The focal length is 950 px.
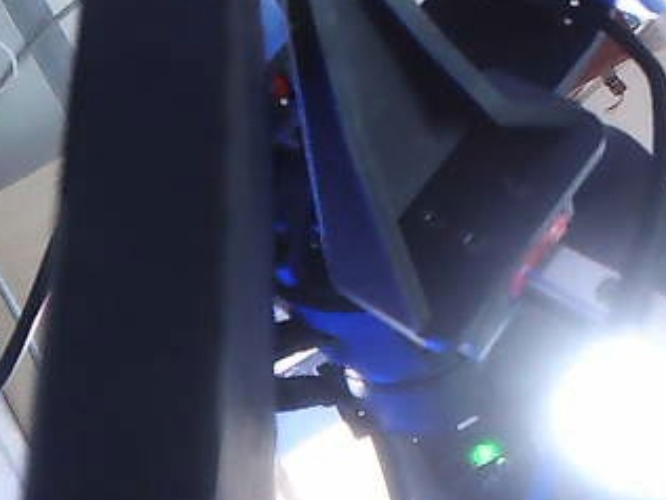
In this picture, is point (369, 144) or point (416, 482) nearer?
point (369, 144)

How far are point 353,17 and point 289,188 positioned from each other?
76 millimetres

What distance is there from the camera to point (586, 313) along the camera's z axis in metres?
0.205

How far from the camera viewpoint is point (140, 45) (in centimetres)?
7.6

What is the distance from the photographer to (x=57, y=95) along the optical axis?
86.6 cm

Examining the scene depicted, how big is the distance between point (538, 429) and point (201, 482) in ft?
0.841

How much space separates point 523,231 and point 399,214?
25 mm

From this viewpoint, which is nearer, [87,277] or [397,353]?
[87,277]

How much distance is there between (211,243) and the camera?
70 millimetres

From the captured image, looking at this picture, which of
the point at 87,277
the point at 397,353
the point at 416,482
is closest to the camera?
the point at 87,277

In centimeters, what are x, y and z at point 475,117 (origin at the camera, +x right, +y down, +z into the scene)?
(2.9, -2.7, 19.6)

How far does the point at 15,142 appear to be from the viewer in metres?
0.859

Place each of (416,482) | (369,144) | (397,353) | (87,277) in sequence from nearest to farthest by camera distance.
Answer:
(87,277)
(369,144)
(397,353)
(416,482)

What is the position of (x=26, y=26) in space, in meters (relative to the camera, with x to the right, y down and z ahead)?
(-0.286, -0.208, 0.867)

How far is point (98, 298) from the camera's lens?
68 mm

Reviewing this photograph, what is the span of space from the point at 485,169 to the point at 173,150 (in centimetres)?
13.0

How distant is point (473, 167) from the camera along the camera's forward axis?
19.5 cm

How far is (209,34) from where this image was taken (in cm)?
7.8

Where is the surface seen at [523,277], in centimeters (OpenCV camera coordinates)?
(3.8, 0.5, 19.5)

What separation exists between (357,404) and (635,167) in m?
0.111

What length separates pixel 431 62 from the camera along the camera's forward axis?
0.585 feet

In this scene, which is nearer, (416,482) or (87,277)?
(87,277)
